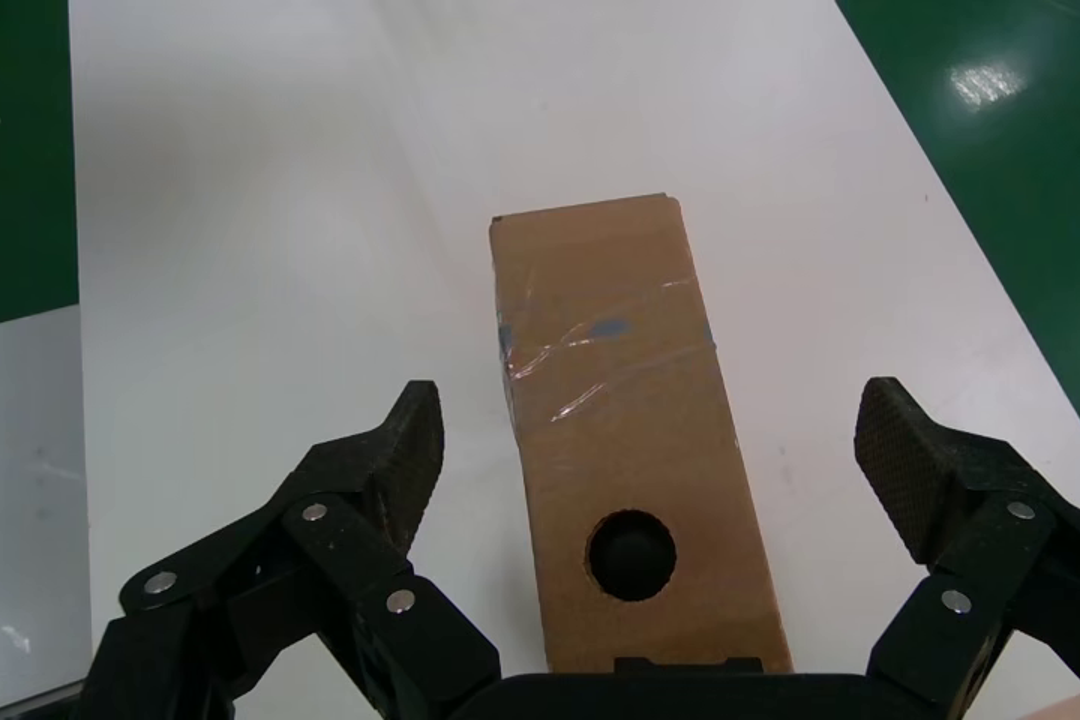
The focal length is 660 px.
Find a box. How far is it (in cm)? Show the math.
Location: (630, 435)
Opposite edges: (522, 462), (734, 430)
Size in the image = √((734 - 522)² + (462 - 430)²) = 214 px
Physical size ≈ 5.0 cm
Depth = focal length · physical size / size in the image = 660 · 5.0 / 214 = 15.4 cm
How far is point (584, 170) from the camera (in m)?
0.47
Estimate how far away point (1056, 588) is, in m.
0.09
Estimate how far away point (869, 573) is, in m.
0.38
